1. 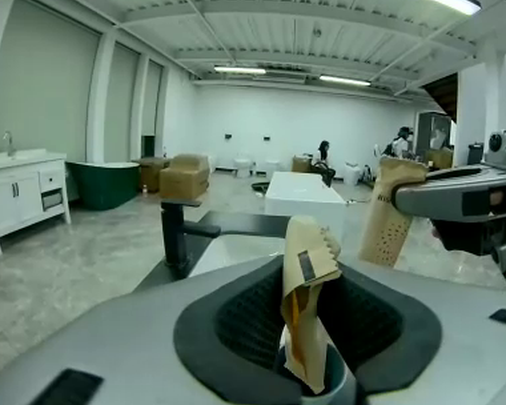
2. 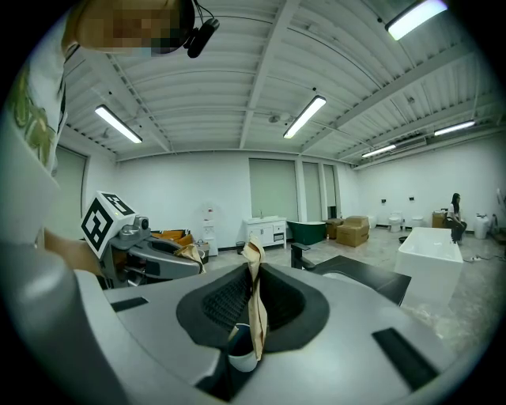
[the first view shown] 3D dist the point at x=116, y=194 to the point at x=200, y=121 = 3.16m
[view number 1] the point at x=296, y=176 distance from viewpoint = 3.06m
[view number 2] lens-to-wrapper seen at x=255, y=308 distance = 0.10m
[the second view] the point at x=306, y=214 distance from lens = 3.96m
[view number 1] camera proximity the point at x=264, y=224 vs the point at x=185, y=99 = the point at x=264, y=224
